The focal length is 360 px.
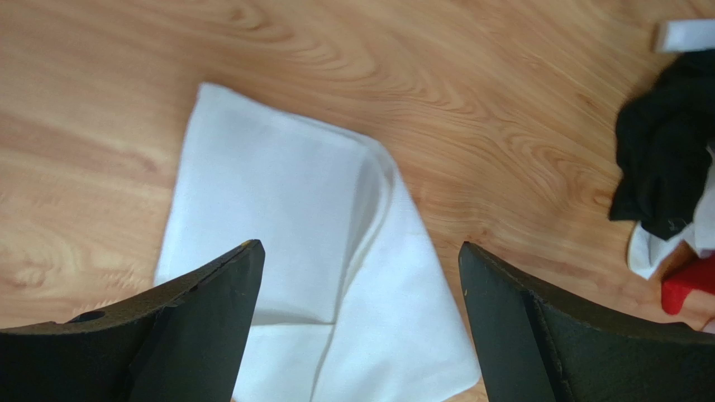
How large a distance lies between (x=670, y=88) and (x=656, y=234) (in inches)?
7.02

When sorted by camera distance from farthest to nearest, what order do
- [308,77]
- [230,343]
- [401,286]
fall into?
1. [401,286]
2. [308,77]
3. [230,343]

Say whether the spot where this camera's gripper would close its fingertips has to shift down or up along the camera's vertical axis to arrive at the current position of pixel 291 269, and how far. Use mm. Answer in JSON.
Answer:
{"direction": "down", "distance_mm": 35}

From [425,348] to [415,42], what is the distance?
29.6cm

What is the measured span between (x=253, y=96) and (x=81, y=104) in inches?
3.97

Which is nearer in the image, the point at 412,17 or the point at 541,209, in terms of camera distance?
the point at 412,17

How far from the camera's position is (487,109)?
1.079 ft

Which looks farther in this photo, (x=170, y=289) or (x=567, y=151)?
(x=567, y=151)

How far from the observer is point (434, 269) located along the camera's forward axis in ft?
1.168

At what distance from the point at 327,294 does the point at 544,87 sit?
28.3 centimetres

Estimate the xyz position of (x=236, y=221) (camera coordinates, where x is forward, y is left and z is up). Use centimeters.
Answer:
(27.0, 9.4, -1.3)

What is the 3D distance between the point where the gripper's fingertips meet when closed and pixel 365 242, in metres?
0.169

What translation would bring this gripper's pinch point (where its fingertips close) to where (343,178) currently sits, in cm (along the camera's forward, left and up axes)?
(14.3, 1.5, 4.0)

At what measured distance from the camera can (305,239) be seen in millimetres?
295

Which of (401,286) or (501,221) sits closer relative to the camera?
(401,286)

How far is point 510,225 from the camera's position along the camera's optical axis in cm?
37.9

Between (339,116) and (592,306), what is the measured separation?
22.6cm

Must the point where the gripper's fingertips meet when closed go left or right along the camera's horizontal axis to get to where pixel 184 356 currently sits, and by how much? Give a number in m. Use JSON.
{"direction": "left", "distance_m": 0.041}

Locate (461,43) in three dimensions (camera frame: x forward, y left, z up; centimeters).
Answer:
(30.0, -8.2, 13.4)

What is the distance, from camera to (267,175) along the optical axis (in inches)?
10.58

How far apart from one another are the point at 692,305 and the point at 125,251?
2.609 ft

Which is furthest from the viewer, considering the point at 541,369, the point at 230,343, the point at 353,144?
the point at 353,144

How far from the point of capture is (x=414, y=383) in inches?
15.40

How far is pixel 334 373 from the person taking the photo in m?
0.345

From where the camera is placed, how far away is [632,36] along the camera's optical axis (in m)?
0.373

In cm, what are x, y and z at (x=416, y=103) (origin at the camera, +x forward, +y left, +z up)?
(30.0, -4.5, 8.4)

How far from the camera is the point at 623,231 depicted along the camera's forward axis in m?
0.460
